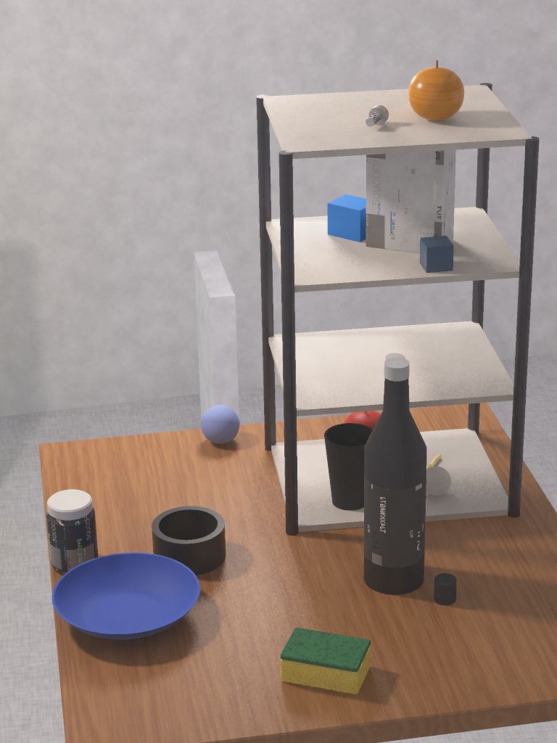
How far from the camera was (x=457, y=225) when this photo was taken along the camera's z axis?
2.233m

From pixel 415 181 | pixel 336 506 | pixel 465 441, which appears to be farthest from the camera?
pixel 465 441

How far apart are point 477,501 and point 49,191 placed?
234.4cm

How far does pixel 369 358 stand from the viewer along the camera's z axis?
2266 millimetres

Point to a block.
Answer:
[347,218]

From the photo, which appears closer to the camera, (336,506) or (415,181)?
(415,181)

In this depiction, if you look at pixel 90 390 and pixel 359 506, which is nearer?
pixel 359 506

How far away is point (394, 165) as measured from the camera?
6.910 ft

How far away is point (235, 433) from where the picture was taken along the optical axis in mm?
2416

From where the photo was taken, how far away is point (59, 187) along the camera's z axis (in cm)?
433.5

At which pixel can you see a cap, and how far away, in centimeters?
(444,589), 203.4 centimeters

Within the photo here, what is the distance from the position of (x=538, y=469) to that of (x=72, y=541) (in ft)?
7.692

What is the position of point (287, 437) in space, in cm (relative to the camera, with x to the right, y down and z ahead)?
(1.2, 8.5, 213.6)

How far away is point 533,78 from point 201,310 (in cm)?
134.8

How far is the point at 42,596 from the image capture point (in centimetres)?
376.3

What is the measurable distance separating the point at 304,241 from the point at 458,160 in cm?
243.8

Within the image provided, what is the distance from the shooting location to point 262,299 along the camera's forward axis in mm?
2311

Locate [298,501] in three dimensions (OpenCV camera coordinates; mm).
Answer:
(27, 176, 2263)

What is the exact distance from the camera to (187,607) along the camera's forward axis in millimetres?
2011
